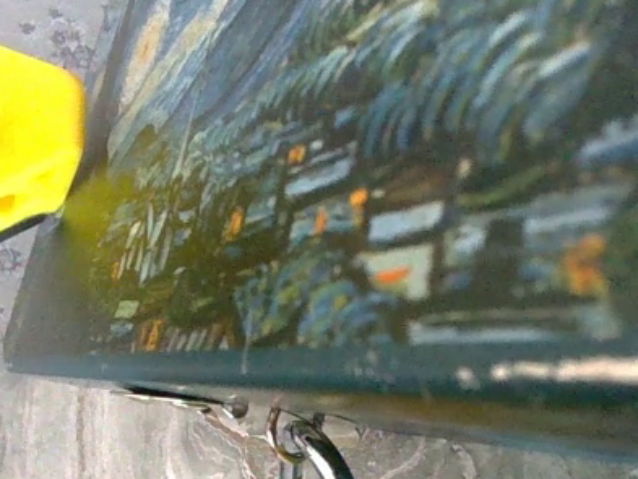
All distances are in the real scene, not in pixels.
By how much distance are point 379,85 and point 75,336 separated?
0.07 metres

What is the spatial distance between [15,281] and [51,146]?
61.0 centimetres

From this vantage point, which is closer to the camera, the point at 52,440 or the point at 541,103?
the point at 541,103

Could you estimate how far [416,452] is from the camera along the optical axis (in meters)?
0.13

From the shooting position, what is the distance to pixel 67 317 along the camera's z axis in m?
0.11

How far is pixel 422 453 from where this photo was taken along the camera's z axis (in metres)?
0.13

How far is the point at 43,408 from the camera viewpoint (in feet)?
1.39

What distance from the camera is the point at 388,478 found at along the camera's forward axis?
0.454 ft

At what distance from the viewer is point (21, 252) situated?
2.185ft

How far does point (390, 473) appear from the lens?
0.454 ft

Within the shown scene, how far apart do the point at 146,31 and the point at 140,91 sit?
0.02 m

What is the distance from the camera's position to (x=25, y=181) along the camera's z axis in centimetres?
11.8

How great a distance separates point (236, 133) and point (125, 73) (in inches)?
2.53

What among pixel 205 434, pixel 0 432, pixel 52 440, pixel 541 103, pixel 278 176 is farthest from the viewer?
pixel 0 432

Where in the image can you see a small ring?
(289, 435)

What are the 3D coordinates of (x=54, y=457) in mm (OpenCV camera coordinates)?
(-153, 126, 364)

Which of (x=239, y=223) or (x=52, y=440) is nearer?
(x=239, y=223)

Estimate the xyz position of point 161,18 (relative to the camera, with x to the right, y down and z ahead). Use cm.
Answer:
(-2.7, -3.8, 11.4)
